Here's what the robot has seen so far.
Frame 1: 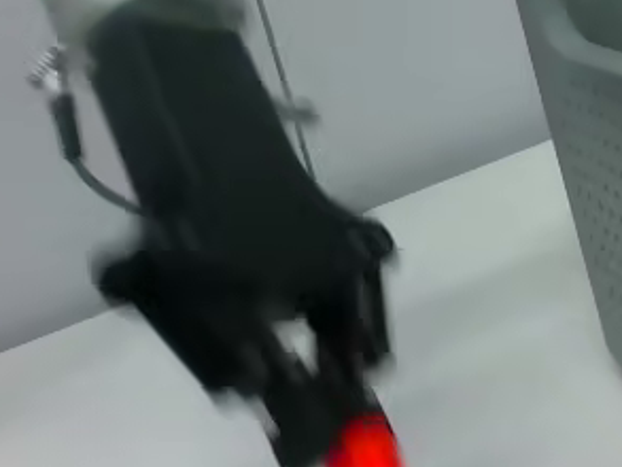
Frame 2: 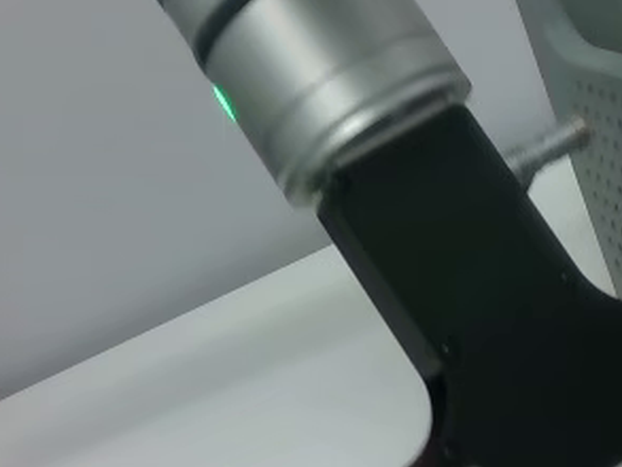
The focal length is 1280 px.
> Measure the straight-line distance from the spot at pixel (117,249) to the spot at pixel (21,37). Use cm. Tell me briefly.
It's about 15.1 cm.
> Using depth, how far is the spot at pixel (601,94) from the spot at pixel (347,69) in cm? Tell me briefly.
~15.6 cm
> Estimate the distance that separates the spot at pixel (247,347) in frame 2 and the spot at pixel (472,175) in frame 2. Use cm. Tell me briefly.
Around 44.2 cm.
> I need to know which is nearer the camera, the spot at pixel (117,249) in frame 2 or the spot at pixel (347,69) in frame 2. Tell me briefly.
The spot at pixel (347,69) in frame 2 is closer.
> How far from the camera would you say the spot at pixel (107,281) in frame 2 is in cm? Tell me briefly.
Roughly 85.8 cm.
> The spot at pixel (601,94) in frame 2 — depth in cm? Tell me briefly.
Maybe 44.5 cm.
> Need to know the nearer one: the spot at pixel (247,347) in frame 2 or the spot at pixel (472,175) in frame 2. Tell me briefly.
The spot at pixel (472,175) in frame 2 is nearer.
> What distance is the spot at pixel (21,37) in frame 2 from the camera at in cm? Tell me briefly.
About 81.1 cm from the camera.
